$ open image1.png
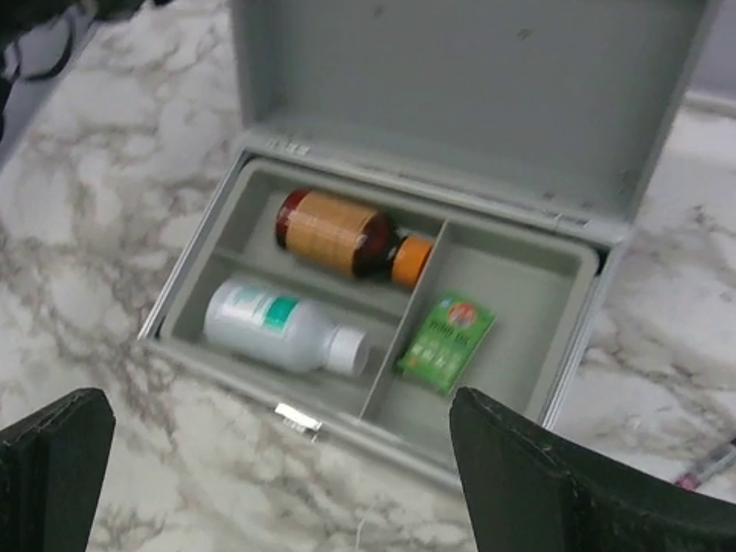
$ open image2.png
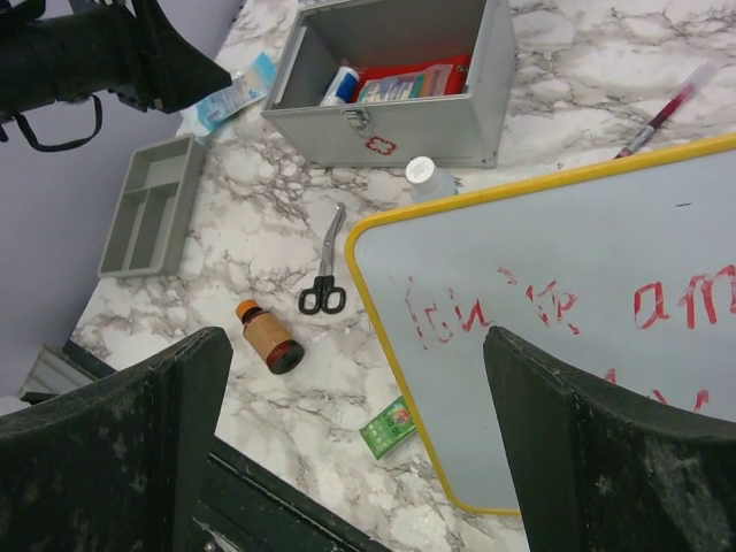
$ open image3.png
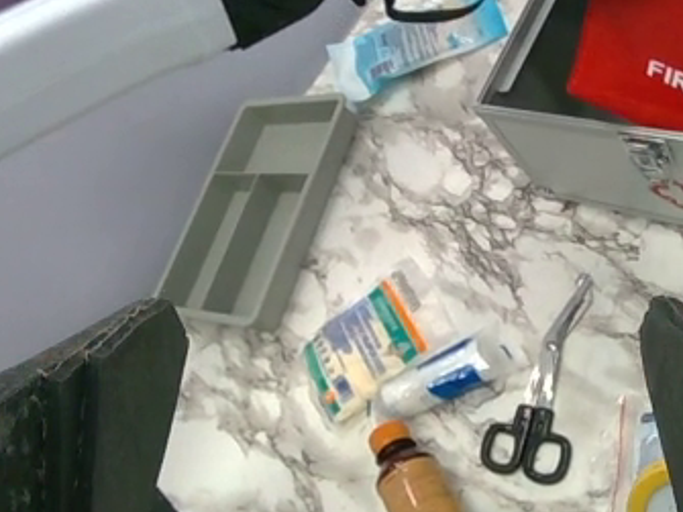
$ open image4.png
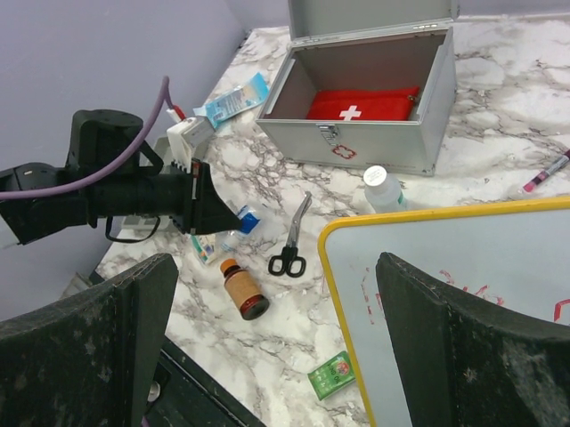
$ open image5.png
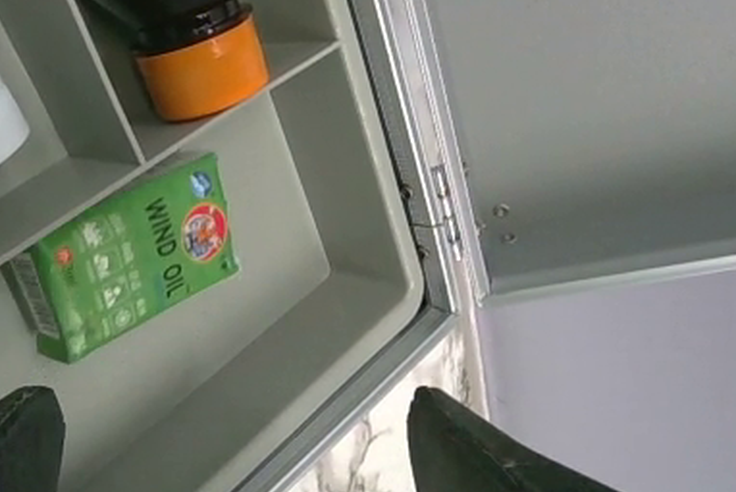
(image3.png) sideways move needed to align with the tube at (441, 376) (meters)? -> Right by 0.009 m
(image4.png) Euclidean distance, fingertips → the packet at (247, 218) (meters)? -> 0.395 m
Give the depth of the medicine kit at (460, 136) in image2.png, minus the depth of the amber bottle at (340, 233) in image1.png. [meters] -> 0.088 m
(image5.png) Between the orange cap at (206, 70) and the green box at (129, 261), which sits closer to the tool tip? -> The green box
